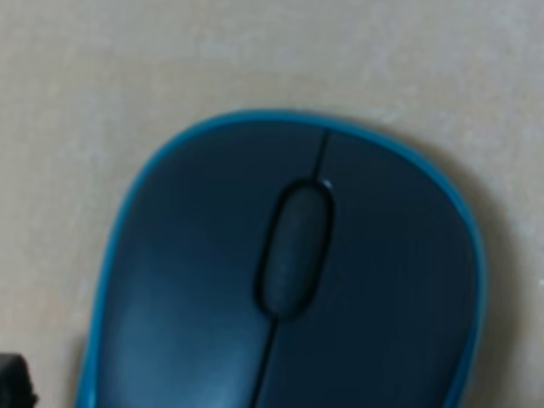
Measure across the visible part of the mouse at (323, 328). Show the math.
True span ~ 6.1 cm
Endpoints: (98, 290), (474, 355)
Span in pixels = sqrt((474 - 98)**2 + (355 - 290)**2) = 382 px
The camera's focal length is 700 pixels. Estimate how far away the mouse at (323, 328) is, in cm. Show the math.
Depth = focal length * true span / span in pixels = 700 * 6.1 / 382 = 11.2 cm
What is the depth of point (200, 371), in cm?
10.6
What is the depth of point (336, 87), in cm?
13.3
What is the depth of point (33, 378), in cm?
14.8
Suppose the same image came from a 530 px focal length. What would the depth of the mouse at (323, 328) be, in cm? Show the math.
Depth = focal length * true span / span in pixels = 530 * 6.1 / 382 = 8.5 cm
